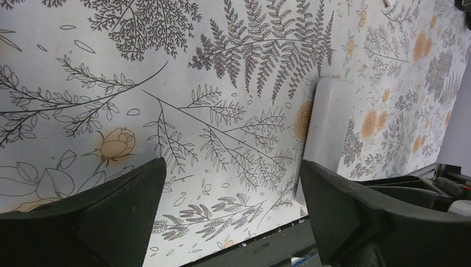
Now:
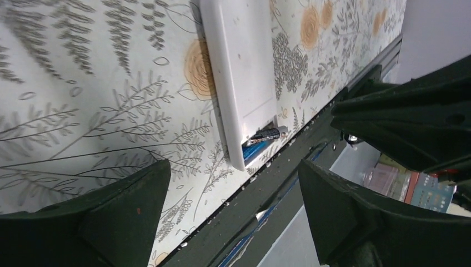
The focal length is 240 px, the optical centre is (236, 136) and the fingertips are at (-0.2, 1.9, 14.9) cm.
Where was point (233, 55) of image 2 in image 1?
[328, 120]
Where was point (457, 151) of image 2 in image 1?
out of view
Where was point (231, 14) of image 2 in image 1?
[335, 95]
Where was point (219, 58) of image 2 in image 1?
[319, 119]
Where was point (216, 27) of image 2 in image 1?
[326, 98]
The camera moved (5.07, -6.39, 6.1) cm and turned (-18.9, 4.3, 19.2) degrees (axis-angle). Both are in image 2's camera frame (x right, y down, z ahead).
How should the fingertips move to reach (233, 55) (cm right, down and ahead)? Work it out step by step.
Same point in image 1: (328, 120)
Lens distortion: small
Without the rotation = (328, 120) rotated by (18.9, -4.3, -19.2) degrees = (291, 9)
Parallax in x = 291 - 233 = 58 px
Pixels from centre = 291 - 236 = 55 px
Depth = (focal length * move right - pixels from centre * move ahead) / parallax = (240 * 5.07 - 55 * 6.1) / 58 = (1216.8 - 335.5) / 58 = 881.3 / 58 = 15.2 cm
Right of the camera = (x - centre x) * depth / focal length = (233 - 236) * 15.2 / 240 = -0.2 cm
Down from the camera = (y - centre y) * depth / focal length = (55 - 136) * 15.2 / 240 = -5.1 cm
Offset = (right, down, depth) - fingertips = (-0.2, -5.1, 15.2) - (-0.2, 1.9, 14.9) = (0.0, -7.0, 0.3) cm
Is that point where the fingertips would close? no
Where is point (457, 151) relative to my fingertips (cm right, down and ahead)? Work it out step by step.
Same point in image 1: out of view, so can't triangulate
Depth by eye ~ 15.8 cm
Right of the camera ~ 14.8 cm
Down from the camera ~ 1.0 cm
Offset = (right, down, depth) - fingertips = (14.8, 1.0, 15.8) - (-0.2, 1.9, 14.9) = (15.0, -0.9, 0.9) cm
Is that point where the fingertips would close? no
